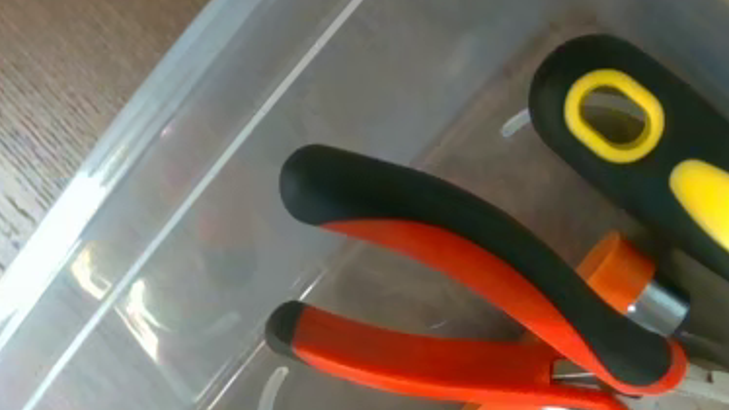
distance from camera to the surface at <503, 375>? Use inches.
5.1
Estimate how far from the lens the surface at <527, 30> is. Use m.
0.162
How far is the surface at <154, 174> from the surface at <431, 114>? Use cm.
8.6
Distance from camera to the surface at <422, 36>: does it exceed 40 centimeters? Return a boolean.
False
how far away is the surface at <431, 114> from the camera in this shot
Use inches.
6.7
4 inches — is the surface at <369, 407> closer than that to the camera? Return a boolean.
False
